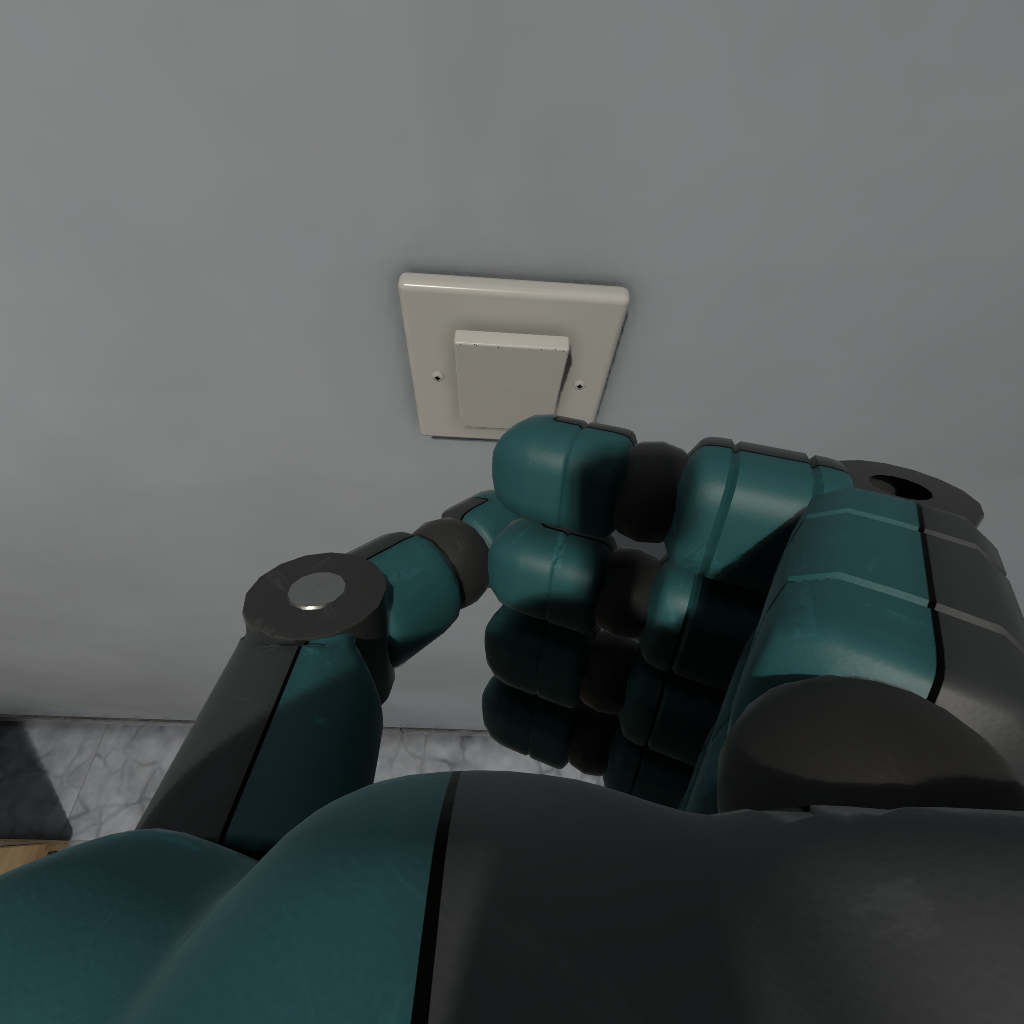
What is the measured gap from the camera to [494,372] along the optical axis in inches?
7.94

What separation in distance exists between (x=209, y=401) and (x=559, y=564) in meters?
0.216

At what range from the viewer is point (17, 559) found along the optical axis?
16.19 inches

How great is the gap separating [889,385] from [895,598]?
0.220m

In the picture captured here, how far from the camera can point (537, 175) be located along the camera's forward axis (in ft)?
0.505

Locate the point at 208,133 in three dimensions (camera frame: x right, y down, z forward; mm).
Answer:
(-90, -112, 146)

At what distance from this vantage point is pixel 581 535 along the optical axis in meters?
0.124

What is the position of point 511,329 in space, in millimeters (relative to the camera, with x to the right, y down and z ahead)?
(0, -71, 193)

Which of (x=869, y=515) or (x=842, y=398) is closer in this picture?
(x=869, y=515)

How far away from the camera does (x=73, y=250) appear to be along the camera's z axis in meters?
0.179

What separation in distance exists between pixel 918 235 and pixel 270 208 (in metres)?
0.219

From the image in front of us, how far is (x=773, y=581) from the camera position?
0.283 ft

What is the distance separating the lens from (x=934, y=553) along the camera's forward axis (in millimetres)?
68

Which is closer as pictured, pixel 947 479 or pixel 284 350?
pixel 284 350

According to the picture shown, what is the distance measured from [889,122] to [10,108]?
0.828ft

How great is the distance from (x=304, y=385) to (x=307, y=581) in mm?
148

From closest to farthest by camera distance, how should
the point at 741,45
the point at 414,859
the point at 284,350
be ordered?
1. the point at 414,859
2. the point at 741,45
3. the point at 284,350

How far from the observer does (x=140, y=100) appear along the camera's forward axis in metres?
0.140

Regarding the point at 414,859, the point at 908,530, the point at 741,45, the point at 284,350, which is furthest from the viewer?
the point at 284,350

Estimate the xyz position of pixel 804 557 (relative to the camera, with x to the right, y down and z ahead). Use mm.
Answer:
(41, 6, 70)

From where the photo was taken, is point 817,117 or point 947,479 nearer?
point 817,117

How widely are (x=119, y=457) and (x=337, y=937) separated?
1.133 ft

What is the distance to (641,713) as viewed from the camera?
0.406 ft
